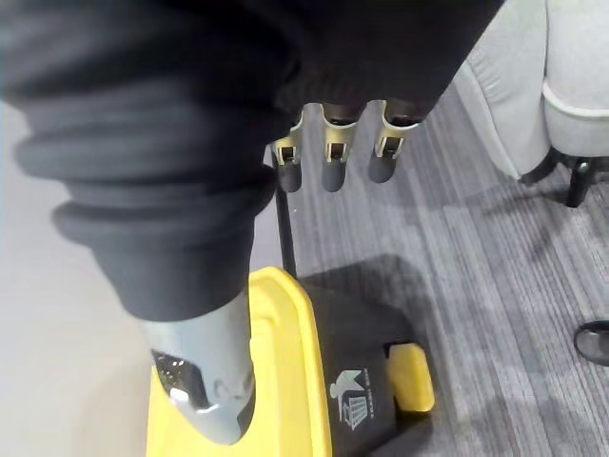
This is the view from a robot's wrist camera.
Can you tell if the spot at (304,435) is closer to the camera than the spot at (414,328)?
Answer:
Yes.
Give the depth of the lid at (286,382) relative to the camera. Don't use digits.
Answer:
Twenty-nine centimetres.
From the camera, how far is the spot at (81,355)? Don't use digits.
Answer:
Forty-one centimetres.
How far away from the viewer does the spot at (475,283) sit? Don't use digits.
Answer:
Fifty-six centimetres.
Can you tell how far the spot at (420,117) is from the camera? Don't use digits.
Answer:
Eleven centimetres.
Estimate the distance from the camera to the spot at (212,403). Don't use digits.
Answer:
Seven centimetres.
